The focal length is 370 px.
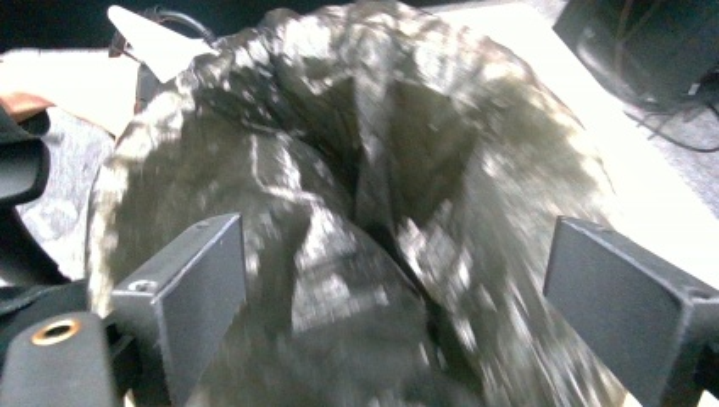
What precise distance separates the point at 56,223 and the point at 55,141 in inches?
12.16

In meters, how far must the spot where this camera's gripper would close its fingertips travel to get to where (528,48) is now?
0.528

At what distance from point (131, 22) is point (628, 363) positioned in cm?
33.8

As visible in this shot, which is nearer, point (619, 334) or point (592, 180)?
point (619, 334)

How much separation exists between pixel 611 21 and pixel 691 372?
5.786ft

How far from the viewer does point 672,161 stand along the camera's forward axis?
1382mm

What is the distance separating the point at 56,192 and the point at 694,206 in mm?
1444

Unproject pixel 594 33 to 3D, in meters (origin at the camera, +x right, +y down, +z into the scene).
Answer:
(0.941, -0.682, 1.463)

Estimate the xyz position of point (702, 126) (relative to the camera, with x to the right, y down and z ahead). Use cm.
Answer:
(139.6, -31.3, 148.8)

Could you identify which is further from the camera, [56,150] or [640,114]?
[640,114]

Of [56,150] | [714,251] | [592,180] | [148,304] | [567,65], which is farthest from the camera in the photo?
[56,150]

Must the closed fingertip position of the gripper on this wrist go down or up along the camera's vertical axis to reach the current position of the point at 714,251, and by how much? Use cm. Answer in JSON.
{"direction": "down", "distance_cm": 4.4}

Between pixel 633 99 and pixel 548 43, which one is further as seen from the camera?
pixel 633 99

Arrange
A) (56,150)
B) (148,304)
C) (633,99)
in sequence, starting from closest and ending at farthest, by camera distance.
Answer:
(148,304) < (56,150) < (633,99)

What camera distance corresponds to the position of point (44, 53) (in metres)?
1.086

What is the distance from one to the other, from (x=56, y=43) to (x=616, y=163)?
4.648 ft

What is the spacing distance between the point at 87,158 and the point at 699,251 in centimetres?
144.9

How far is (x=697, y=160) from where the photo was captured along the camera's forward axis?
1.395m

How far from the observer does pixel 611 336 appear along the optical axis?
74mm

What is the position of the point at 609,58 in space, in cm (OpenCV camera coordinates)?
(100.6, -58.2, 146.8)

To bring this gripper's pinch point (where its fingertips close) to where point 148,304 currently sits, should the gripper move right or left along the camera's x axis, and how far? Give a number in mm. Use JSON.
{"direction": "left", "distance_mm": 43}

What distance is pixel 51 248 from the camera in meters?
1.004

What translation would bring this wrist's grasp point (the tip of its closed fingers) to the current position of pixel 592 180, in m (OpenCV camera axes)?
(0.097, -0.017, 0.054)

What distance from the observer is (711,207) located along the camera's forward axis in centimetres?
128.8

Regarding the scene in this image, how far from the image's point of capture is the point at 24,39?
1046 millimetres

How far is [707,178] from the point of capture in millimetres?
1355

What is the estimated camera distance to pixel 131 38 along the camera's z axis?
27.0 cm
